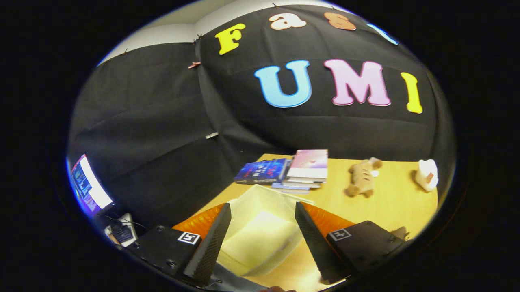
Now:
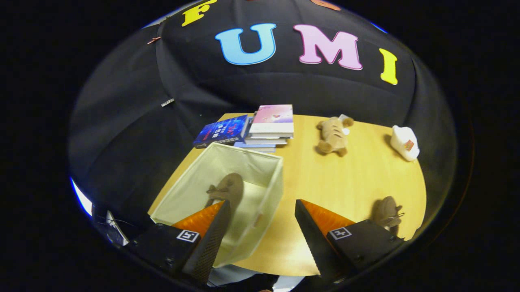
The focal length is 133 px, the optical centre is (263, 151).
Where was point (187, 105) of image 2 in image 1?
[230, 140]
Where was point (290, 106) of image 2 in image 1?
[325, 151]
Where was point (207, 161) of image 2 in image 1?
[249, 200]
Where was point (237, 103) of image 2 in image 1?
[276, 144]
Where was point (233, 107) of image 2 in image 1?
[272, 147]
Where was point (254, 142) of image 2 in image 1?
[290, 184]
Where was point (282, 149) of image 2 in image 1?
[315, 192]
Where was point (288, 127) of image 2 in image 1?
[322, 173]
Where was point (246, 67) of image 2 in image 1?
[286, 109]
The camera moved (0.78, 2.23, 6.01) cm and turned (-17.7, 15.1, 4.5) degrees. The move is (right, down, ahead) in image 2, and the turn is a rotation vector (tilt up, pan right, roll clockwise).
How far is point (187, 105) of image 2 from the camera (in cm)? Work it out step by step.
In image 1: (230, 140)
Lens distortion: too large to triangulate
Depth ≈ 82.9 cm
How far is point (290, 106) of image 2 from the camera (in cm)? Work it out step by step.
In image 1: (325, 151)
Lens distortion: too large to triangulate
Depth ≈ 60.7 cm
